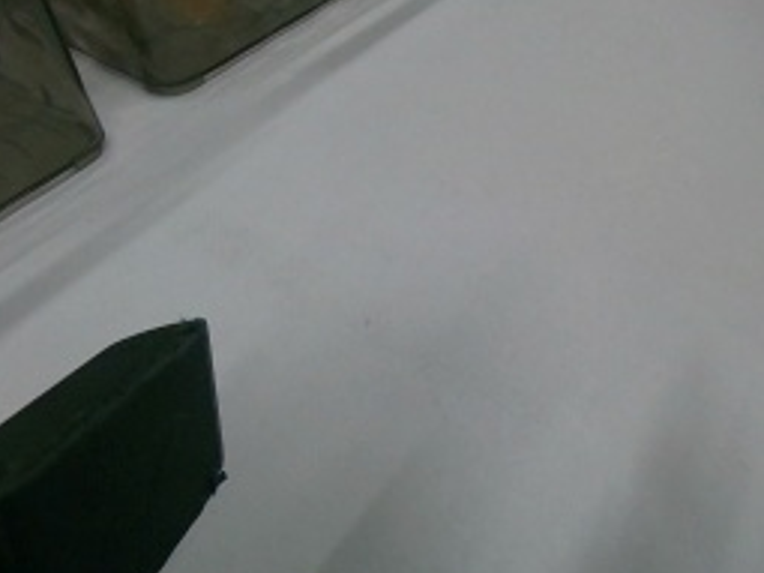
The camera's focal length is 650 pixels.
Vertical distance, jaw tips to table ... 1.4 inches
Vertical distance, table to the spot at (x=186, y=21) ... 0.8 inches
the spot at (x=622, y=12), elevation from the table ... 0.0 inches
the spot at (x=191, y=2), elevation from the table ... 1.0 inches
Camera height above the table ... 5.0 inches
